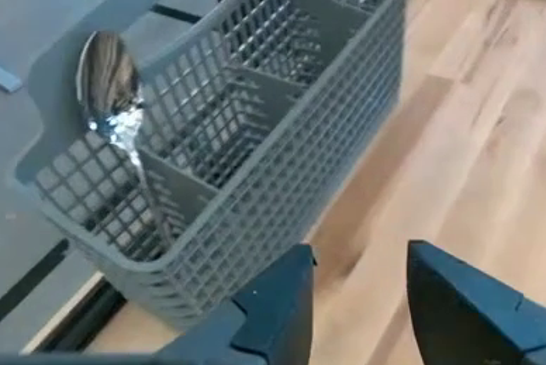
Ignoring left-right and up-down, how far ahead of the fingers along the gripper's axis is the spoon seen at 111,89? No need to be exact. approx. 7 inches
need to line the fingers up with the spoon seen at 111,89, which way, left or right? left
